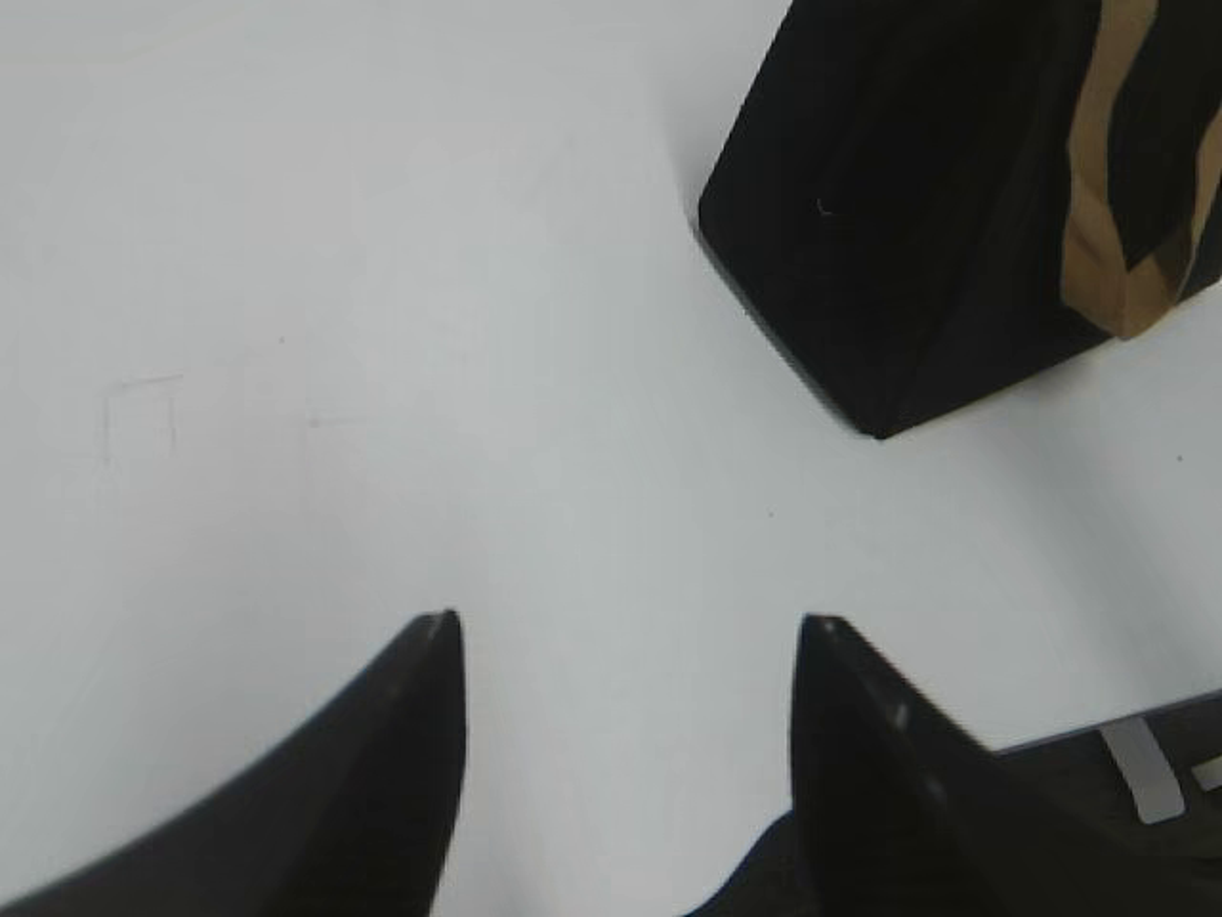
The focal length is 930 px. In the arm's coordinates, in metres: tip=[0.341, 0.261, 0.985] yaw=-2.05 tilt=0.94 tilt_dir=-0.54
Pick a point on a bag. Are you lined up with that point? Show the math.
Bag: at (898, 230)
Spot straight below the gripper: (564, 912)
Error right in the image ≈ 0.118 m
Error up in the image ≈ 0.234 m
Image right, in the arm's axes = (cos(yaw), sin(yaw)) = (cos(-2.05), sin(-2.05)) = (-0.461, -0.887)
Image up, in the arm's axes = (-sin(yaw), cos(yaw)) = (0.887, -0.461)
Move = error right · image right + error up · image up = 0.118 · (-0.461, -0.887) + 0.234 · (0.887, -0.461) = (0.153, -0.213) m
Goal = tip + move = (0.341, 0.261) + (0.153, -0.213) = (0.494, 0.048) m
Length of the move = √(0.153² + (-0.213)²) = 0.262 m
Lined up (within 0.02 m)? 0.262 ≥ 0.02, so no
